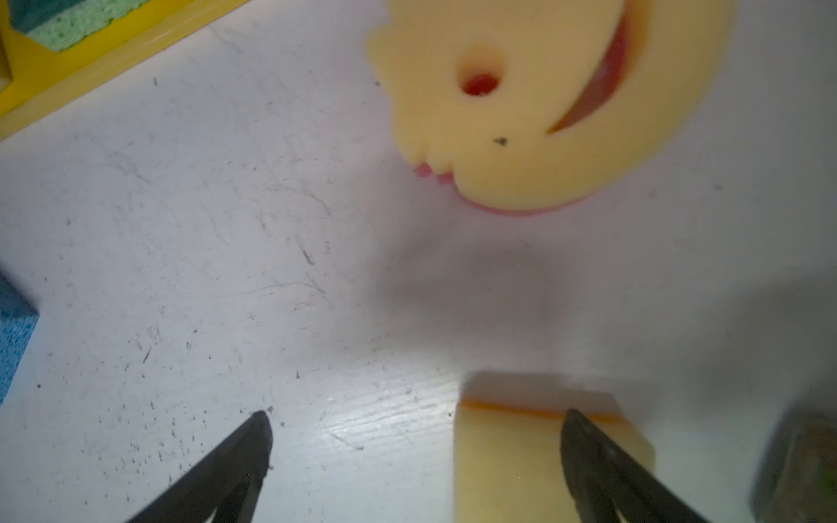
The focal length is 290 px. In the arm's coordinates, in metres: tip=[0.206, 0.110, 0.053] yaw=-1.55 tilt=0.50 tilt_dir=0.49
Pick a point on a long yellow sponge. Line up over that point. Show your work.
Long yellow sponge: at (507, 457)
Where the gripper would land: (437, 371)
Gap right in the image ≈ 0.030 m
Gap up in the image ≈ -0.025 m
Image right, in the arm's axes = (cos(yaw), sin(yaw)) = (cos(-1.55), sin(-1.55)) = (0.021, -1.000)
Image up, in the arm's axes = (-sin(yaw), cos(yaw)) = (1.000, 0.021)
Move = gap right × image right + gap up × image up = 0.030 × (0.021, -1.000) + (-0.025) × (1.000, 0.021) = (-0.024, -0.031) m
New position = tip + move = (0.206, 0.110) + (-0.024, -0.031) = (0.182, 0.079) m
Distance to move = √((-0.024)² + (-0.031)²) = 0.039 m
Lined up to begin with (within 0.02 m)? 0.039 ≥ 0.02, so no
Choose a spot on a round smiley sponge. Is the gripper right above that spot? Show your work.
Round smiley sponge: at (543, 90)
Where the gripper would land: (437, 371)
Gap right in the image ≈ 0.040 m
Gap up in the image ≈ 0.099 m
Image right, in the arm's axes = (cos(yaw), sin(yaw)) = (cos(-1.55), sin(-1.55)) = (0.021, -1.000)
Image up, in the arm's axes = (-sin(yaw), cos(yaw)) = (1.000, 0.021)
Move = gap right × image right + gap up × image up = 0.040 × (0.021, -1.000) + 0.099 × (1.000, 0.021) = (0.100, -0.038) m
New position = tip + move = (0.206, 0.110) + (0.100, -0.038) = (0.306, 0.072) m
Distance to move = √(0.100² + (-0.038)²) = 0.107 m
Lined up (within 0.02 m)? 0.107 ≥ 0.02, so no
